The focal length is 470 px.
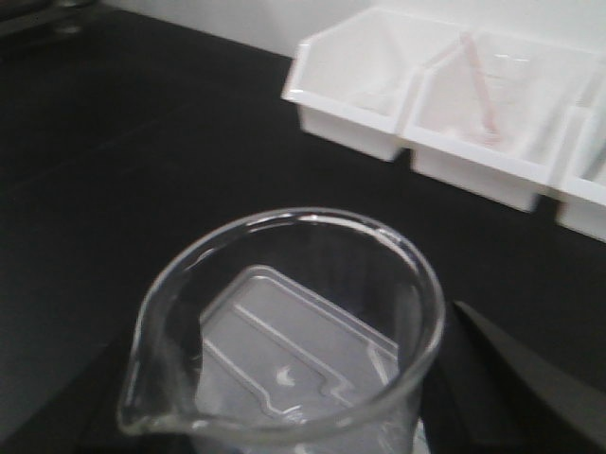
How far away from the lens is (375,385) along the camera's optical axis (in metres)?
0.293

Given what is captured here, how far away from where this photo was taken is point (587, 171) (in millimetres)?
477

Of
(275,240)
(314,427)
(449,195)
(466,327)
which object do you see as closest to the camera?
(314,427)

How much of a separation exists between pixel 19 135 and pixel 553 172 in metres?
0.618

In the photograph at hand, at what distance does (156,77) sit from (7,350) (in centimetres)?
51.6

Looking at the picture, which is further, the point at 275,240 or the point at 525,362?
the point at 275,240

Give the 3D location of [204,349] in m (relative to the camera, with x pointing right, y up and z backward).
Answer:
(-0.069, -0.096, -0.325)

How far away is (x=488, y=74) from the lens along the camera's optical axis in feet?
1.905

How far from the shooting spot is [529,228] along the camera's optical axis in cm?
47.0

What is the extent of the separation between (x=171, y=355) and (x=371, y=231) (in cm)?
5.4

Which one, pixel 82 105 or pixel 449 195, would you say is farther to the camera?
pixel 82 105

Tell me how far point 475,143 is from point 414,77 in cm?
14.5

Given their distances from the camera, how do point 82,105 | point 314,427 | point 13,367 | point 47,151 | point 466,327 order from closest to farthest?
point 314,427 < point 466,327 < point 13,367 < point 47,151 < point 82,105

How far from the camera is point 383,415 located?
7.9 cm

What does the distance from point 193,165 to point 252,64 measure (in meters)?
0.321

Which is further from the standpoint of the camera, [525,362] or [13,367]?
[13,367]

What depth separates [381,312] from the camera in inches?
4.56

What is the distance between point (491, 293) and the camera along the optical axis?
40.3cm

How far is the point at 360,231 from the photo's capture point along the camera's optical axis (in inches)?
4.58

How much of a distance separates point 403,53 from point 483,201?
0.953 ft

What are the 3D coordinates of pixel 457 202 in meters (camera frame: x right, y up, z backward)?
(0.165, 0.010, -0.503)

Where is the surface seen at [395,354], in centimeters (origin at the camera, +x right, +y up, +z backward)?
(2.1, -3.3, -10.9)

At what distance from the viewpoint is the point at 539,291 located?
405 millimetres
